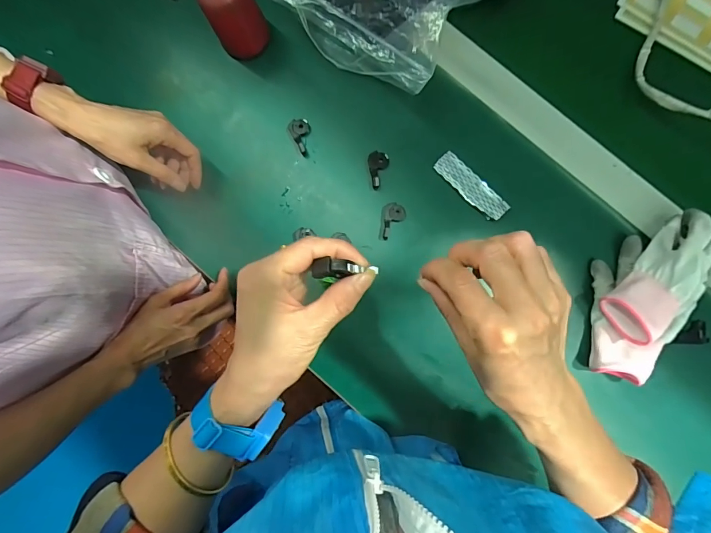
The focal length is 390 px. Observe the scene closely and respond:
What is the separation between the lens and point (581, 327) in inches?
18.56

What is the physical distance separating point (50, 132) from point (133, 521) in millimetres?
359

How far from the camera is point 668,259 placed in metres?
0.419

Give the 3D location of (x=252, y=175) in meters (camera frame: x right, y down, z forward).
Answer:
(-0.133, -0.118, 0.501)

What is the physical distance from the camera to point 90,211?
36.5 centimetres

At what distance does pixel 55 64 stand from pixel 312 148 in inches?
14.01

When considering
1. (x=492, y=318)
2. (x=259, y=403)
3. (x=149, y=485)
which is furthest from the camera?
(x=149, y=485)

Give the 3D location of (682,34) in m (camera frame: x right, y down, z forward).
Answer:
(0.402, -0.287, 0.477)

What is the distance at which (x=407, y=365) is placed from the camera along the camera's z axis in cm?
48.8

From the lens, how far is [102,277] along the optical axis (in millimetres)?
369

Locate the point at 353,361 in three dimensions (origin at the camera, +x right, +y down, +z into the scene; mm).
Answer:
(-3, 122, 496)

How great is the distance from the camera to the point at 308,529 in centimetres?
20.0

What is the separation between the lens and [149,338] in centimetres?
42.0

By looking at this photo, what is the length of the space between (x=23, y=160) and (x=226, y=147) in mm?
225

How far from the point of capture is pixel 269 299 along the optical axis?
0.217 meters

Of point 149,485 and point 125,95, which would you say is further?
point 125,95

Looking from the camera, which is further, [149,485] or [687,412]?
[687,412]

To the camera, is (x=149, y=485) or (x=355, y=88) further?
(x=355, y=88)

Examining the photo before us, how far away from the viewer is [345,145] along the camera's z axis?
1.618 feet

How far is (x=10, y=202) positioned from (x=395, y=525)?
13.35 inches

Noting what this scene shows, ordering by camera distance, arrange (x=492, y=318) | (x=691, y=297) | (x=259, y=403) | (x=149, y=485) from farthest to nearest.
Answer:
(x=691, y=297) > (x=149, y=485) > (x=259, y=403) > (x=492, y=318)

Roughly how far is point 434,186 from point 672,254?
266mm

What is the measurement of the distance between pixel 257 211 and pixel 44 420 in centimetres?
30.0
